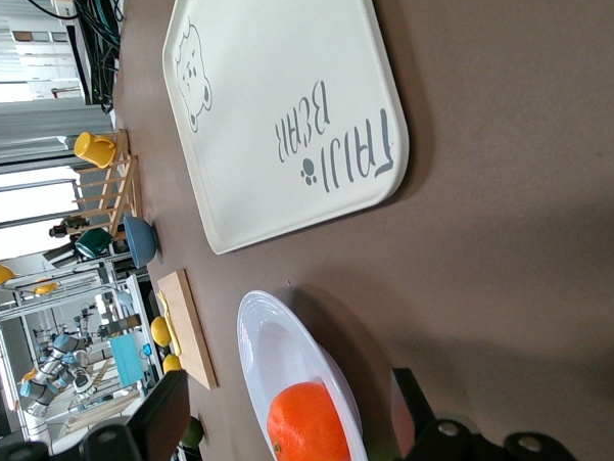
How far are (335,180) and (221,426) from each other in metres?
0.75

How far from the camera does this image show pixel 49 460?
0.340 feet

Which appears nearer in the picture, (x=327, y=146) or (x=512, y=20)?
(x=512, y=20)

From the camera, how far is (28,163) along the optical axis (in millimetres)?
1208

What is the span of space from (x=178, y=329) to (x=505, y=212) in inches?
35.11

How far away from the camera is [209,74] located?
0.40 meters

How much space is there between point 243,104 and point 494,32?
0.800ft

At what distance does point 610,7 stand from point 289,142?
0.683ft

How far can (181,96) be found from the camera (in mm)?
511

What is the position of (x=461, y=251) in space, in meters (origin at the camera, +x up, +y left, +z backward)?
(-0.010, -0.073, -0.185)

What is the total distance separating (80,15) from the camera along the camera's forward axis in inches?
35.80

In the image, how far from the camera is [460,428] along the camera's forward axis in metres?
0.10

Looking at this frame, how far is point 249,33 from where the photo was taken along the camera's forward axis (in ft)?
1.02

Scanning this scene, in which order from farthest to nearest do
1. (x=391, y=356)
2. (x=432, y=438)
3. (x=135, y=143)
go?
(x=135, y=143)
(x=391, y=356)
(x=432, y=438)

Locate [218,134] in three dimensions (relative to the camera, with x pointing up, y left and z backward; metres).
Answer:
(0.102, 0.094, -0.423)

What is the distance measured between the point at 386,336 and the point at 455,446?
0.508 ft

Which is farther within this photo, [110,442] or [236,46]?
[236,46]

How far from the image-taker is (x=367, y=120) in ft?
0.71

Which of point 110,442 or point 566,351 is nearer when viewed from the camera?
point 110,442

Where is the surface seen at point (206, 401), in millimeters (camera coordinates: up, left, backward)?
(-393, 231, -908)

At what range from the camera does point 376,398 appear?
0.28 meters

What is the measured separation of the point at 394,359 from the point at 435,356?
0.04 m

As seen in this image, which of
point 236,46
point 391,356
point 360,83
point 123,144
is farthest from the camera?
point 123,144
